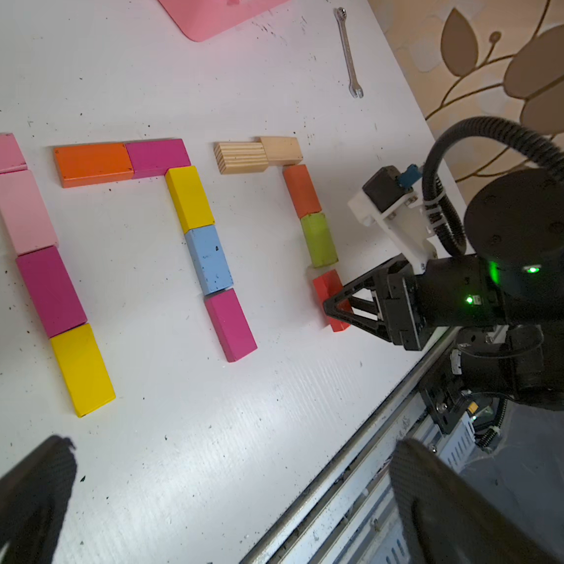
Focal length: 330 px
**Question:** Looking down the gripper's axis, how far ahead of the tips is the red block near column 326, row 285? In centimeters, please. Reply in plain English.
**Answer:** The red block near column 326, row 285 is 27.7 centimeters ahead.

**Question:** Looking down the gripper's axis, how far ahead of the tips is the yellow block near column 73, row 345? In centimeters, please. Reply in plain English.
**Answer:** The yellow block near column 73, row 345 is 13.1 centimeters ahead.

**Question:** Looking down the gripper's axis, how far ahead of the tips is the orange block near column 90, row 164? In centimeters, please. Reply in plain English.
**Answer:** The orange block near column 90, row 164 is 23.0 centimeters ahead.

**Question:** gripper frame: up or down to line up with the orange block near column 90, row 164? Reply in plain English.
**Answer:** Move up.

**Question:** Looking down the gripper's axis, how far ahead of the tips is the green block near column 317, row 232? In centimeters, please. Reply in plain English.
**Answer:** The green block near column 317, row 232 is 30.9 centimeters ahead.

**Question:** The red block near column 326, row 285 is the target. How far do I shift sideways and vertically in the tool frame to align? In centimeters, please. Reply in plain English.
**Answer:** It's 11.0 centimeters right and 10.7 centimeters down in the gripper's frame.

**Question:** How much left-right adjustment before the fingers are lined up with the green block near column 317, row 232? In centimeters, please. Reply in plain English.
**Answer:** Approximately 10.0 centimeters right.

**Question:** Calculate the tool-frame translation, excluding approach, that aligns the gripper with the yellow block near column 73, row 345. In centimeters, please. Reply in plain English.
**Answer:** Go 11.8 centimeters left and 7.0 centimeters down.

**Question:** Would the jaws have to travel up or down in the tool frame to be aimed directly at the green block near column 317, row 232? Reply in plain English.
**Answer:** It's down.

